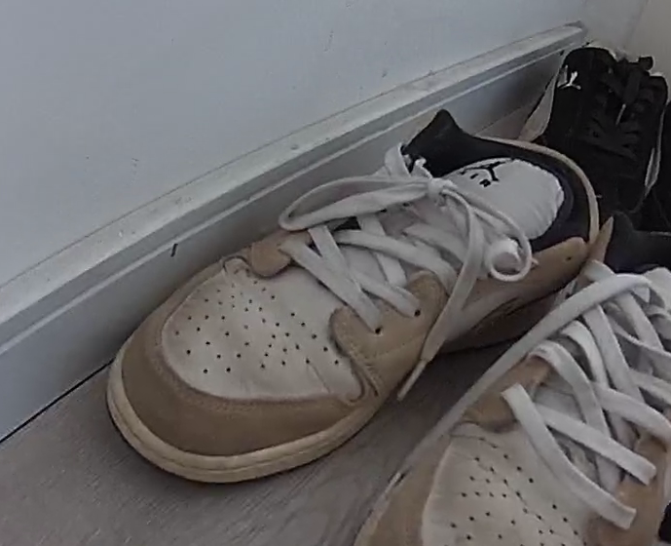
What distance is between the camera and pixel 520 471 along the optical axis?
23.4 centimetres

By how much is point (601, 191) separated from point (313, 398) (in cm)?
25.9

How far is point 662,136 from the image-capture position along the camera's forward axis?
0.47 meters

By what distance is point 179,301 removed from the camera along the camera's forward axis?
26.3 cm

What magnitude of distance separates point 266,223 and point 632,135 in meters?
0.26

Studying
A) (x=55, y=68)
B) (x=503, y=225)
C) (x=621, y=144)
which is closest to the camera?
(x=55, y=68)

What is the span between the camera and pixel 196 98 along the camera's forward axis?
0.26m

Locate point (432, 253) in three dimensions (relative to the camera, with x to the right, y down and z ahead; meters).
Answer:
(0.035, -0.007, 0.263)

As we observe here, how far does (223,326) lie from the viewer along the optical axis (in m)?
0.25

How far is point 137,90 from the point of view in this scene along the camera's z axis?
230 millimetres

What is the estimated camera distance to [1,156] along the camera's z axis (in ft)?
0.64

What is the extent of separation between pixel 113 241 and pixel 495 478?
0.515 feet

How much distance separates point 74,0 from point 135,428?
0.14 meters

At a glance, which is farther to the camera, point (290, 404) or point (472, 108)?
point (472, 108)

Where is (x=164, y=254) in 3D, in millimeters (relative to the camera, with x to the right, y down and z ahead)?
(-66, -8, 278)

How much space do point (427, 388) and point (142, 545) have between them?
141mm

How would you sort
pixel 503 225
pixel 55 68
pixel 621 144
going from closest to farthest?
1. pixel 55 68
2. pixel 503 225
3. pixel 621 144

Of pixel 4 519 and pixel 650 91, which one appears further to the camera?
pixel 650 91

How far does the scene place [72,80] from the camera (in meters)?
0.20

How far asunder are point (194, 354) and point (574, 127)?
0.31m

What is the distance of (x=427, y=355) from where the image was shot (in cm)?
26.9

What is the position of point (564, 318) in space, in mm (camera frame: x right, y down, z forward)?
(85, 15, 261)

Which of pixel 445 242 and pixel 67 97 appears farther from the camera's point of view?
pixel 445 242
